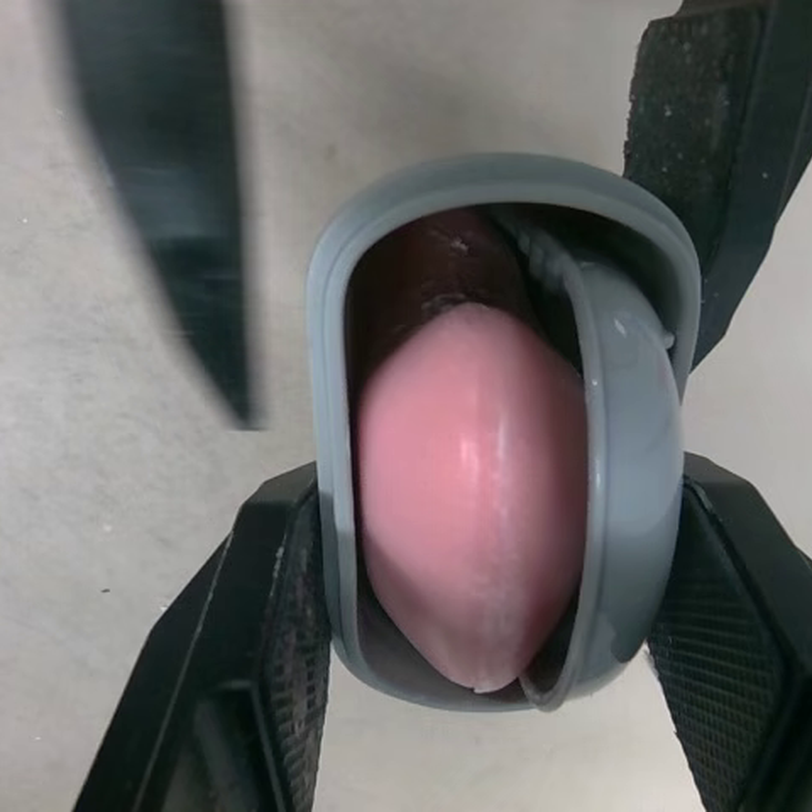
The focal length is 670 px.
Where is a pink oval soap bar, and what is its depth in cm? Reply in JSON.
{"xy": [472, 415], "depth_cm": 6.3}
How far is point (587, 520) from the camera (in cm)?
6.4
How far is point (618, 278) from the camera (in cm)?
7.0
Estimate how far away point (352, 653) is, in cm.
7.8
